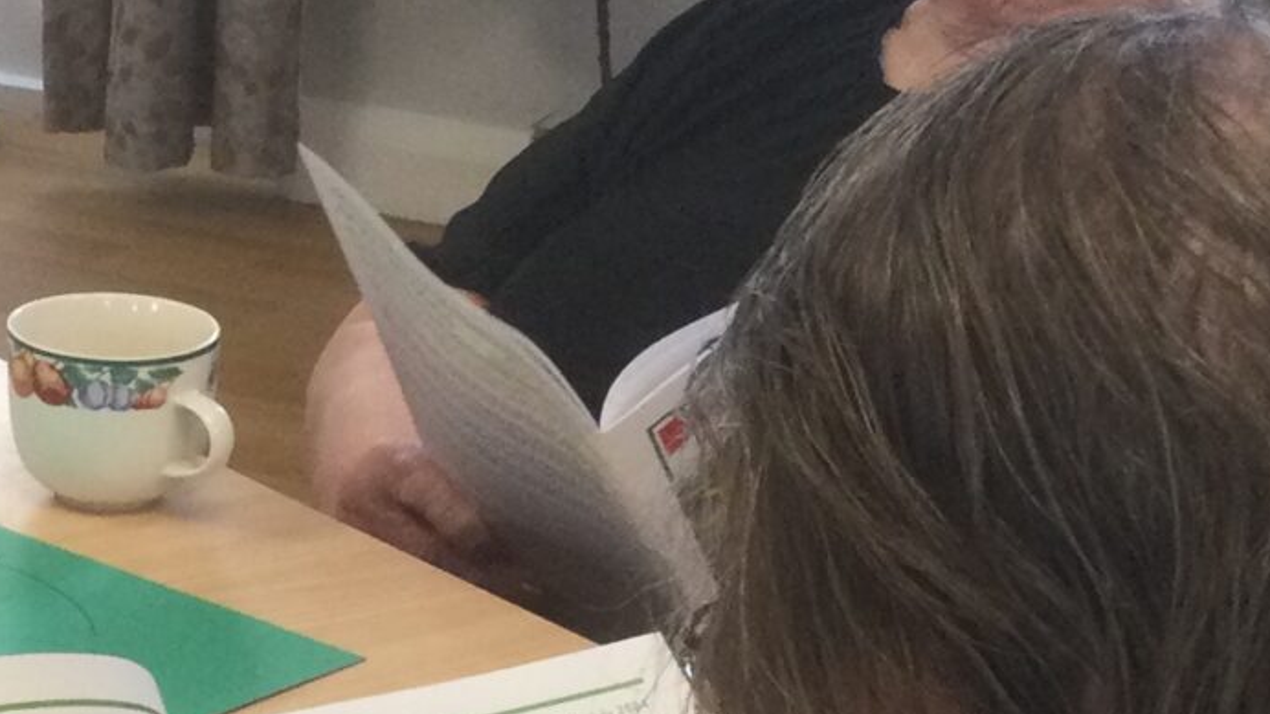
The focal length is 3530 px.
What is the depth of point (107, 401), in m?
1.540
